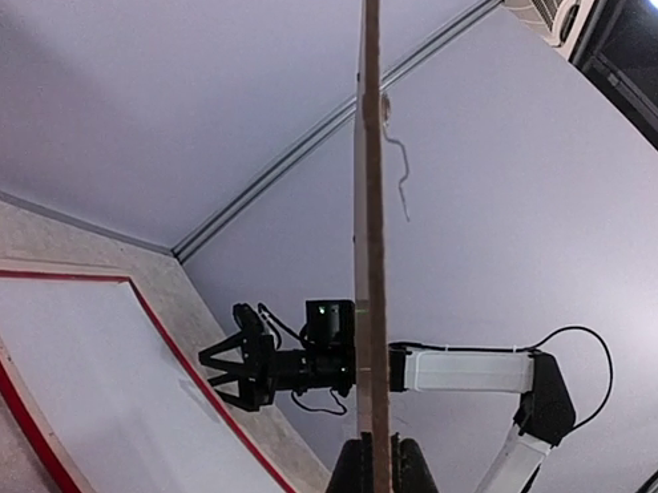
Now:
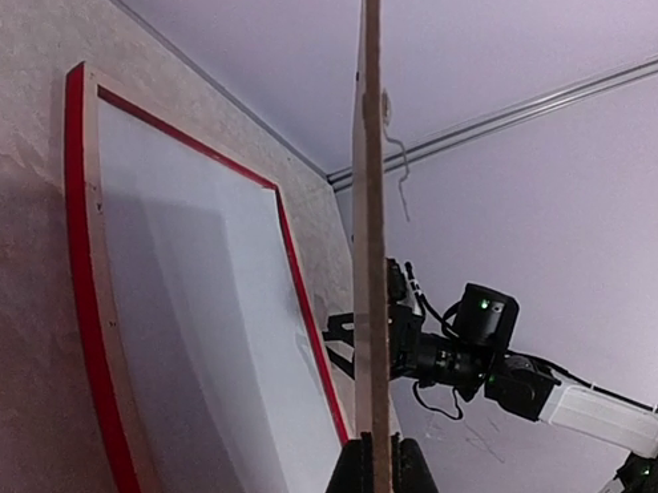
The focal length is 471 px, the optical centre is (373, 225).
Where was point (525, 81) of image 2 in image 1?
[314, 102]
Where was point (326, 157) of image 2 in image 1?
[166, 234]
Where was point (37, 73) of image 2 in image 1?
out of view
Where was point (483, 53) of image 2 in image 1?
[259, 94]
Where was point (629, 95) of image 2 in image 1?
[420, 77]
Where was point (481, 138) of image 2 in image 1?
[296, 167]
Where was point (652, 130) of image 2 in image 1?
[451, 102]
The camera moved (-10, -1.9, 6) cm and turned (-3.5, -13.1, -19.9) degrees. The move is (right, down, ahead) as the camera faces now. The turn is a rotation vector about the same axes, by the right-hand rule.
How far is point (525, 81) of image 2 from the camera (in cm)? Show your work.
Same point in image 1: (314, 102)
Lens distortion: too large to triangulate
Estimated depth: about 81.8 cm
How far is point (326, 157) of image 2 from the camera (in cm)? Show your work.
Same point in image 1: (166, 234)
Lens distortion: too large to triangulate
Estimated depth: about 87.4 cm
